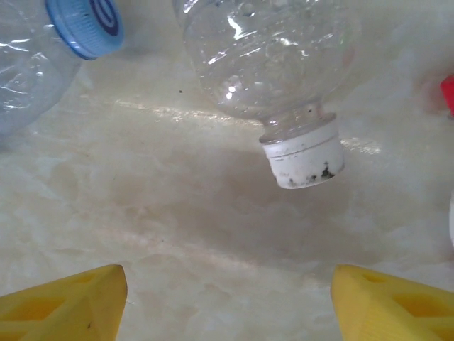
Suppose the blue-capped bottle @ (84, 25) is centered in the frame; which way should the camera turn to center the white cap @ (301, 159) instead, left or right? right
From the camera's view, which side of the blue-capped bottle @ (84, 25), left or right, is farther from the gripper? left
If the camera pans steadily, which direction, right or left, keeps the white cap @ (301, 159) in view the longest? right
